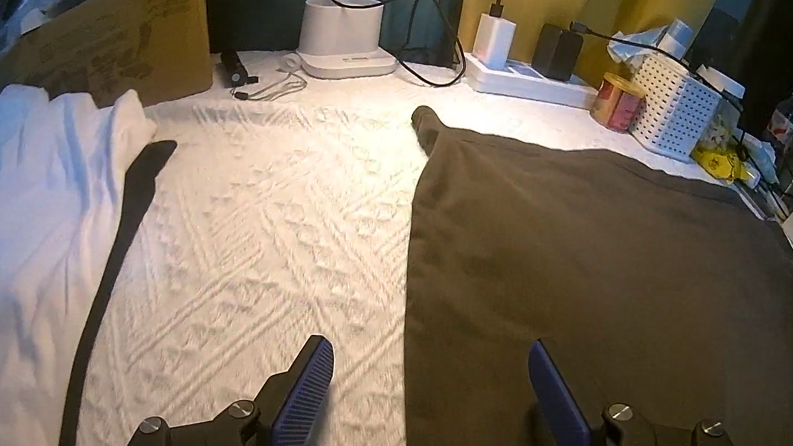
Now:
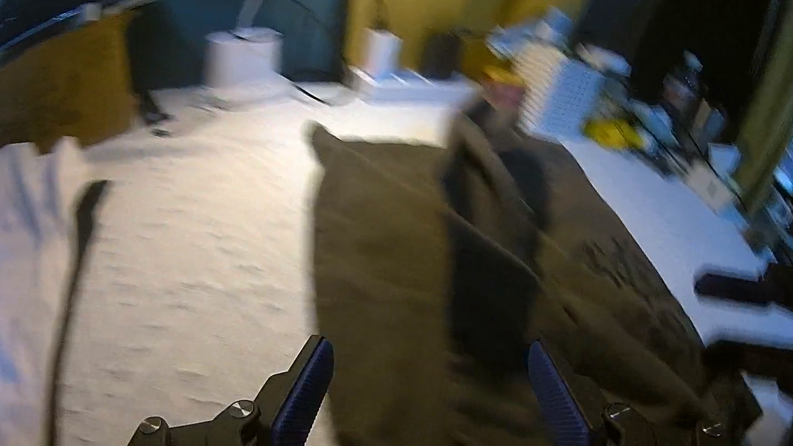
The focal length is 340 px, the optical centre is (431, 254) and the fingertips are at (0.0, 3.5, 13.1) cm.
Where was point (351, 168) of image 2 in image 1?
[459, 161]
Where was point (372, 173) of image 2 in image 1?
[482, 170]
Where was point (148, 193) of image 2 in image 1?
[219, 161]
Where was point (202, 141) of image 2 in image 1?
[289, 110]
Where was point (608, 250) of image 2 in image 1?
[702, 286]
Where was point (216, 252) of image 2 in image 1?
[290, 241]
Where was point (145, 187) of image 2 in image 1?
[216, 153]
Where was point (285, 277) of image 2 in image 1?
[371, 284]
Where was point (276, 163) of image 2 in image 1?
[372, 144]
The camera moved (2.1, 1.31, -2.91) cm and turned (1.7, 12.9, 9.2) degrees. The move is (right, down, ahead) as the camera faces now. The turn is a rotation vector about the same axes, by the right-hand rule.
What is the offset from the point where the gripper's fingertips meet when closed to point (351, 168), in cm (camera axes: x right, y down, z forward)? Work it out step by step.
Same point in image 1: (459, 161)
Lens distortion: too large to triangulate
Depth by eye: about 23.7 cm
Right of the camera: about -5.9 cm
Down from the camera: about -6.3 cm
From the fingertips = (right, down, depth) - fingertips = (-5.9, -6.3, 23.7) - (0.0, 3.5, 13.1) = (-5.9, -9.8, 10.6) cm
Between the fingers? no
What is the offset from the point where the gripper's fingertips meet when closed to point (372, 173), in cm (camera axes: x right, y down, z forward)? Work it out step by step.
Same point in image 1: (482, 170)
Lens distortion: too large to triangulate
Depth by eye: about 23.4 cm
Right of the camera: about -4.2 cm
Down from the camera: about -5.7 cm
From the fingertips = (right, down, depth) - fingertips = (-4.2, -5.7, 23.4) - (0.0, 3.5, 13.1) = (-4.2, -9.2, 10.3) cm
Between the fingers? no
